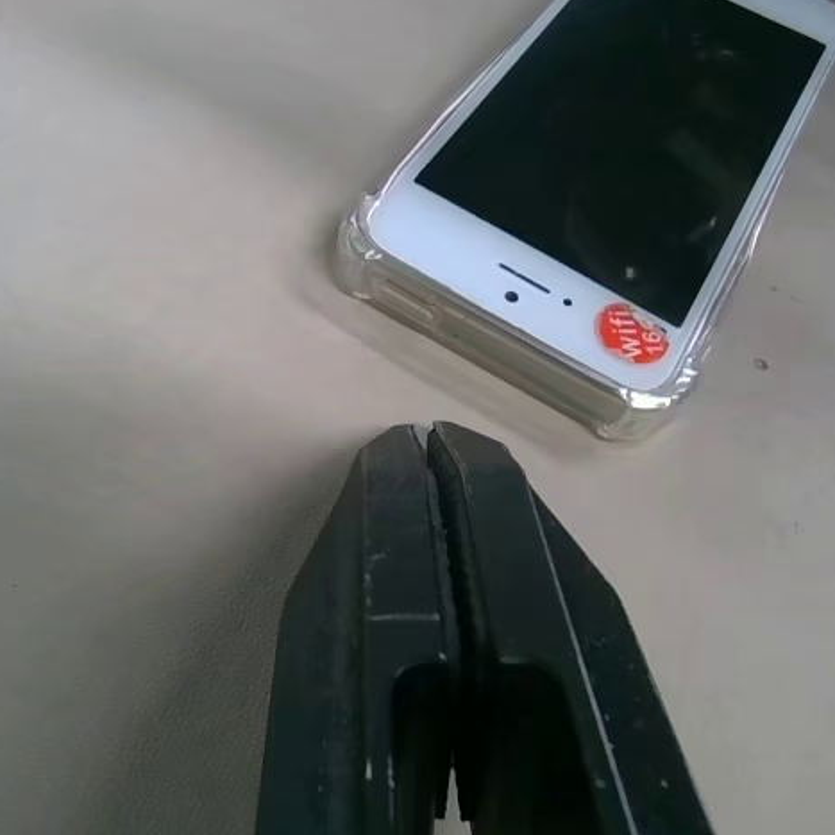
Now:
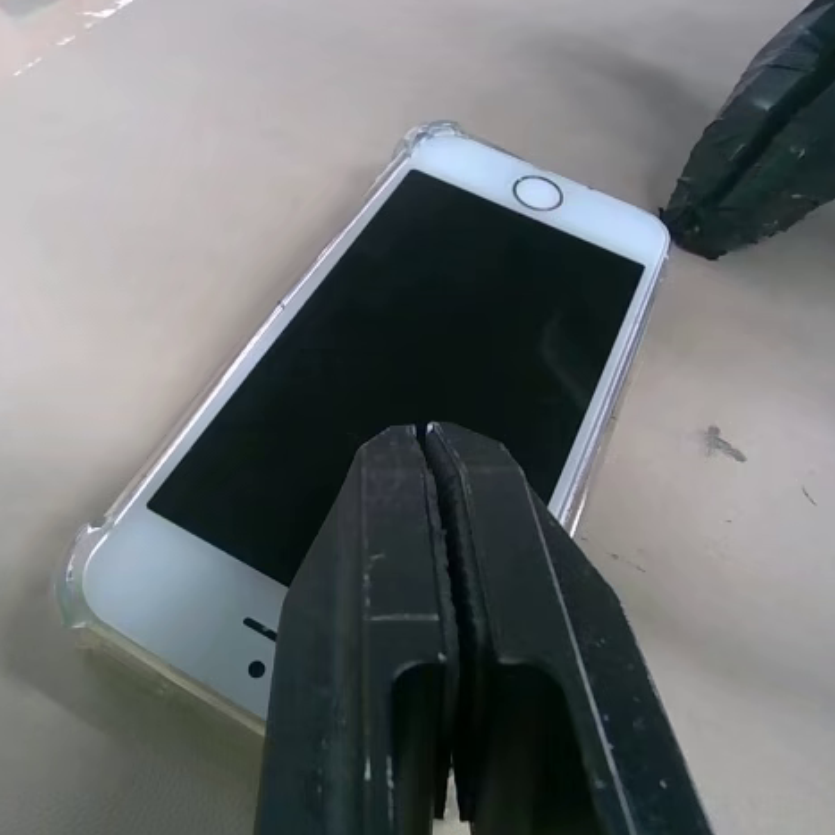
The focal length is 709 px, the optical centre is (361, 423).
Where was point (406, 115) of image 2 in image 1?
out of view
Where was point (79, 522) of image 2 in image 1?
[340, 215]
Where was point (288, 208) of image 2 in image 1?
[487, 3]
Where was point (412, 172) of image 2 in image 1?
out of view
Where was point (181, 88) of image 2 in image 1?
out of view
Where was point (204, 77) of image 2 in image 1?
out of view
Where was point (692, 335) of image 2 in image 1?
out of view
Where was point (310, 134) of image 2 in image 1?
out of view
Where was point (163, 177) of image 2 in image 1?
out of view
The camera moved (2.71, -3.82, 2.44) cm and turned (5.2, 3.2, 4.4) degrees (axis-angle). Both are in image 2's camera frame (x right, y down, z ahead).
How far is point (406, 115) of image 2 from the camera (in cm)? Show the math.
In image 1: out of view, so can't triangulate
Depth ≈ 16.7 cm
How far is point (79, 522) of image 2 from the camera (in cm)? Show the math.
In image 1: (340, 215)
Lens distortion: small
With the camera's turn undone = (340, 215) rotated by (-5.2, -3.2, -4.4) degrees = (288, 286)
Parallax in y = 286 − 522 = -236 px
Pixels from centre = 286 − 423 = -137 px
Depth = (focal length × move down − pixels from centre × move ahead) ÷ parallax = (709 × (-3.82) − (-137) × 2.44) ÷ (-236) = (-2708.38 − (-334.28)) ÷ (-236) = -2374.1 ÷ (-236) = 10.1 cm
